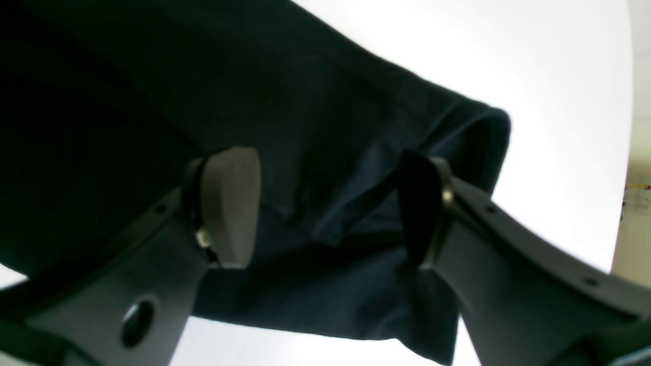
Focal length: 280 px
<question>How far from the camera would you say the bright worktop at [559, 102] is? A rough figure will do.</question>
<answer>231 millimetres</answer>
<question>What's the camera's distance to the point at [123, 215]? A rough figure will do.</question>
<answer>123 millimetres</answer>
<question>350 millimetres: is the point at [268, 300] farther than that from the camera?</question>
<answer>no</answer>
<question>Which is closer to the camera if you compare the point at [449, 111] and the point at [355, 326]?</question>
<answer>the point at [449, 111]</answer>
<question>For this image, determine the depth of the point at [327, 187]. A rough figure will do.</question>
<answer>143 millimetres</answer>
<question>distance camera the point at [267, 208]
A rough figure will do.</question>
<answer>143 millimetres</answer>
